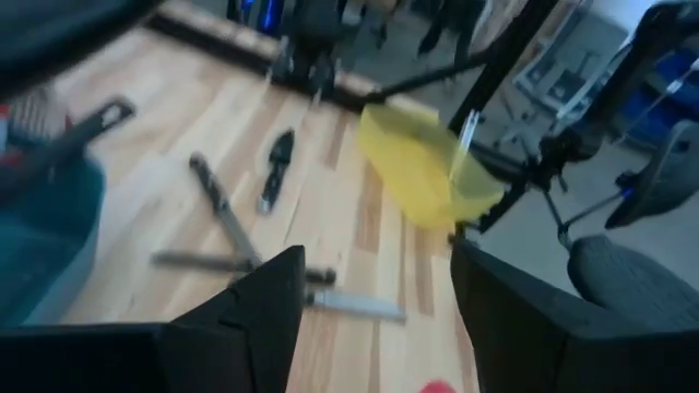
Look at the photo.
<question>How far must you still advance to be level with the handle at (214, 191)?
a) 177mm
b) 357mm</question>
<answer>b)</answer>
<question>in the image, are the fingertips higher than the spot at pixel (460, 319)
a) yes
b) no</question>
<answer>a)</answer>
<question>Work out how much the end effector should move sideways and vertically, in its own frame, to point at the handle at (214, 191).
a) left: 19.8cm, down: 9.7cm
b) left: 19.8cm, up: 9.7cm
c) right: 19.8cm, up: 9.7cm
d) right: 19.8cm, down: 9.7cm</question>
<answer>a)</answer>
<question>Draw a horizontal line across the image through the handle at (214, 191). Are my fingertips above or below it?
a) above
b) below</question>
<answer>b)</answer>
